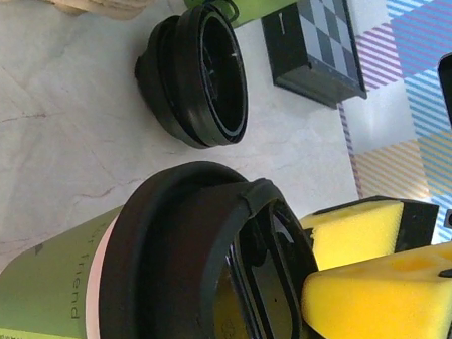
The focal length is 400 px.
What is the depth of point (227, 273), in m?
0.11
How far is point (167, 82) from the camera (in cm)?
23.9
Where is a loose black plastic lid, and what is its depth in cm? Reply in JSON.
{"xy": [193, 76], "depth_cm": 22.8}
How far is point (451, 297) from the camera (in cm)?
9.3
